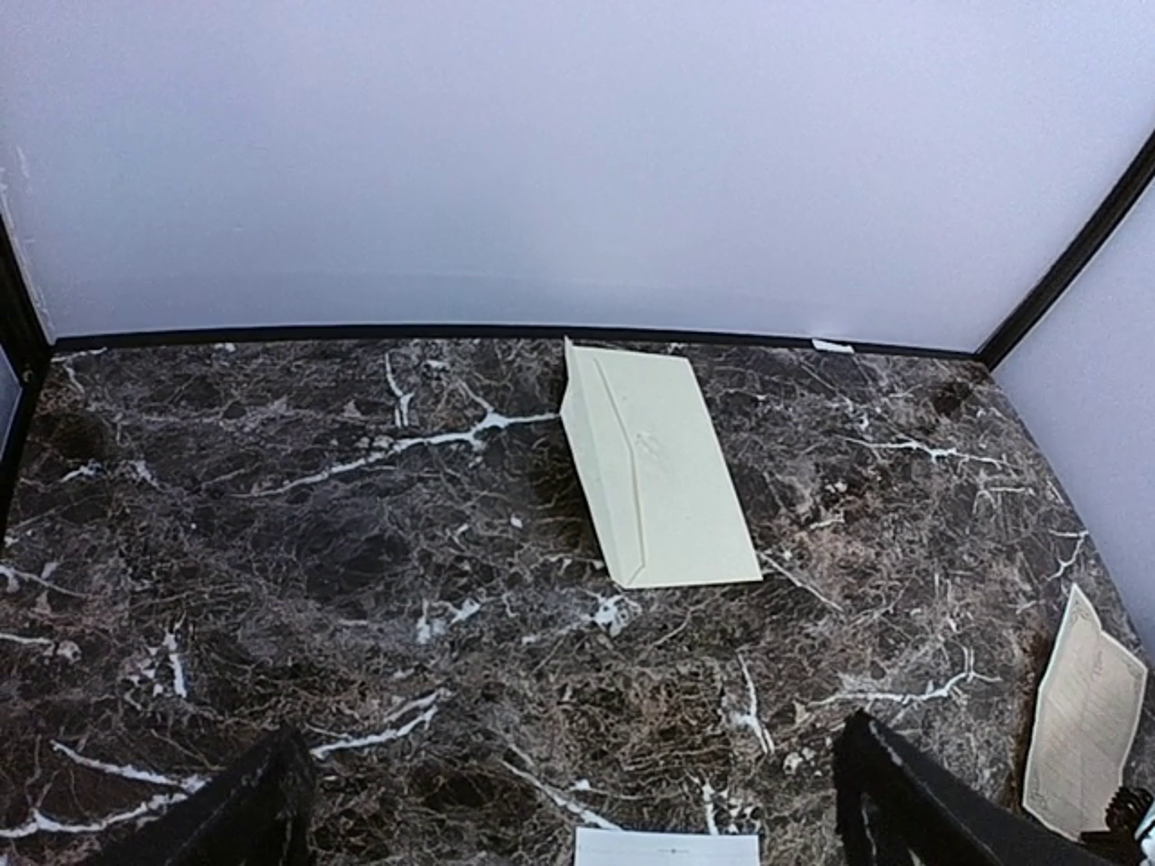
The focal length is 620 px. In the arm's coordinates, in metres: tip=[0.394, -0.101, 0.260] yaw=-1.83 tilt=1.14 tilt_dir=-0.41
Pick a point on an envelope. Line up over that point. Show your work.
Envelope: pixel (636, 419)
Where the gripper would land: (438, 833)
Gap right in the picture ≈ 0.128 m
Gap up in the picture ≈ 0.306 m
Picture right, in the arm's axes = (cos(yaw), sin(yaw)) = (cos(-1.83), sin(-1.83)) = (-0.256, -0.967)
Picture up, in the arm's axes = (-sin(yaw), cos(yaw)) = (0.967, -0.256)
Move = gap right × picture right + gap up × picture up = 0.128 × (-0.256, -0.967) + 0.306 × (0.967, -0.256) = (0.263, -0.202) m
Target = tip + move = (0.394, -0.101) + (0.263, -0.202) = (0.657, -0.303) m
Length of the move = √(0.263² + (-0.202)²) = 0.332 m
Lined up before the move (within 0.02 m)? 0.332 ≥ 0.02, so no
